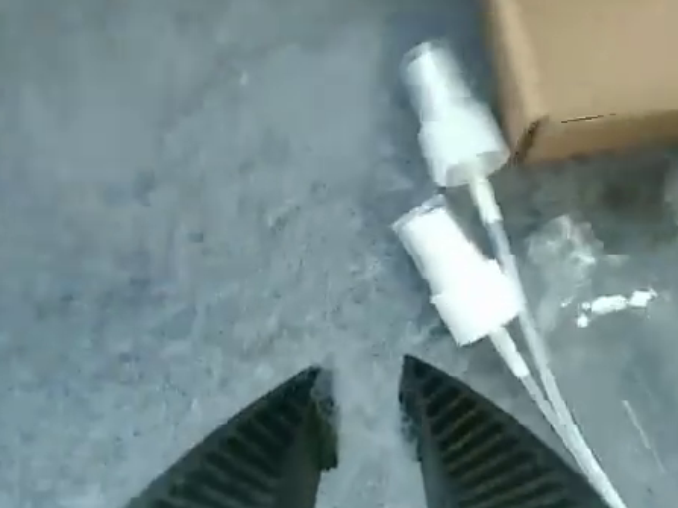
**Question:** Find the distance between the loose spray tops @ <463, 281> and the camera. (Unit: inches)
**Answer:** 7.6 inches

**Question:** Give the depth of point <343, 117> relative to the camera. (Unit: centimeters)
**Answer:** 22.2 centimeters

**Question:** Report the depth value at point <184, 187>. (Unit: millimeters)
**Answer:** 226 millimeters

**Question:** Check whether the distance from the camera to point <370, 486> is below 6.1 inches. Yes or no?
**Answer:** no

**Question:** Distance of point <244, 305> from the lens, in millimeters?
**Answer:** 218 millimeters

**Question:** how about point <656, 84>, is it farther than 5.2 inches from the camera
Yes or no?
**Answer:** yes

